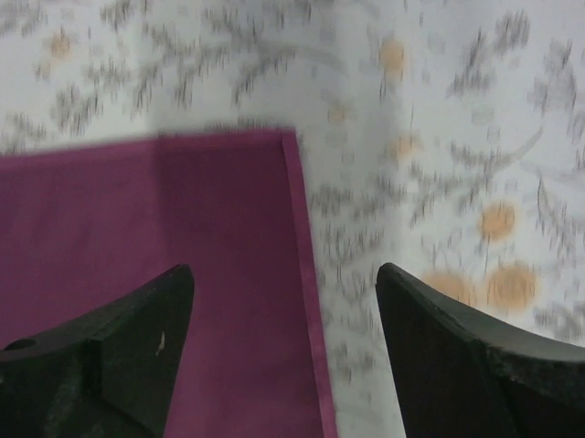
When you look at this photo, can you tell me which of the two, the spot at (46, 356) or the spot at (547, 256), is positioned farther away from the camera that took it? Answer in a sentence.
Of the spot at (46, 356) and the spot at (547, 256), the more distant from the viewpoint is the spot at (547, 256).
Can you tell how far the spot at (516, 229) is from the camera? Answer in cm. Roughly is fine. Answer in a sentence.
Measured from the camera, the spot at (516, 229) is 22 cm away.
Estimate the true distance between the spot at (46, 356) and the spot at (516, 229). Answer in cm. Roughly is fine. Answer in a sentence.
The actual distance between the spot at (46, 356) and the spot at (516, 229) is close to 23 cm.
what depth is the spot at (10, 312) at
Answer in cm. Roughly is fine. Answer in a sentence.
The depth of the spot at (10, 312) is 22 cm.
